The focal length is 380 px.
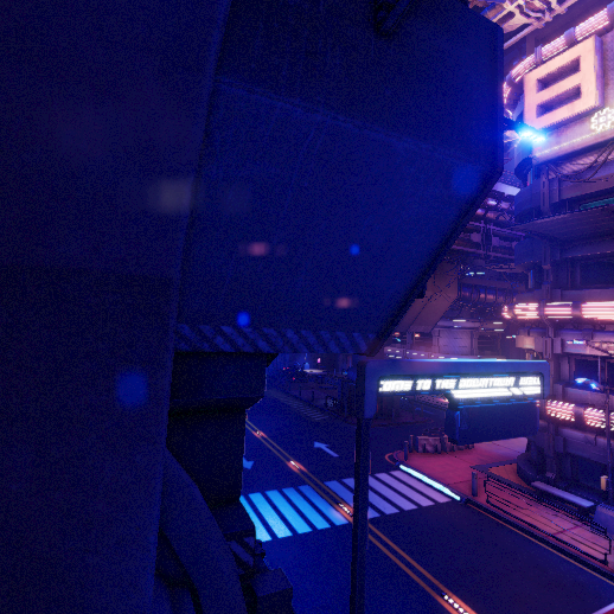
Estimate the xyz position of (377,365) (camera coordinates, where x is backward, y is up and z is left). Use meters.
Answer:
(-6.98, -1.03, -1.28)

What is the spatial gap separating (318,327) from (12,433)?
5.32 metres

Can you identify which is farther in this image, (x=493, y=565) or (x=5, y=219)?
(x=493, y=565)

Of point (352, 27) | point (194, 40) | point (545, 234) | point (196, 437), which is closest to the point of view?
point (194, 40)

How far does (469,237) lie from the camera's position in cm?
2960

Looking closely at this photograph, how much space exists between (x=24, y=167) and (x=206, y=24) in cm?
206

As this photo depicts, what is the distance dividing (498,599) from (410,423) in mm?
20511

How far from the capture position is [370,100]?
17.0ft

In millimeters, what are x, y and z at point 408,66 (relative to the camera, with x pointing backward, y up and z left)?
(-5492, 3654, -1539)

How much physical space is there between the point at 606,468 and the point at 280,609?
56.1 ft

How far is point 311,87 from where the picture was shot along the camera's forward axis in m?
4.76

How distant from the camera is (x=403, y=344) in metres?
56.1

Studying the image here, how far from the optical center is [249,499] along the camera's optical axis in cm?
1778

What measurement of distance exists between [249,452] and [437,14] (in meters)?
23.2

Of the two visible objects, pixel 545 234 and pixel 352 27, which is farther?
pixel 545 234

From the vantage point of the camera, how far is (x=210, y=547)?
5909 millimetres

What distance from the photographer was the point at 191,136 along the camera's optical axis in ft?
12.0

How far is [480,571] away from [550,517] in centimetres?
596

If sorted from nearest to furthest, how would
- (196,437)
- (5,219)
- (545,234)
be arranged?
(5,219) < (196,437) < (545,234)

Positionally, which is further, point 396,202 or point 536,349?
point 536,349

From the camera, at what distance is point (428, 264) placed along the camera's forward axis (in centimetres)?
756

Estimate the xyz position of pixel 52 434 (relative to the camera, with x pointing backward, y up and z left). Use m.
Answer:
(-3.80, -1.22, 2.48)

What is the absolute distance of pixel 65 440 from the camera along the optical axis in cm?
385
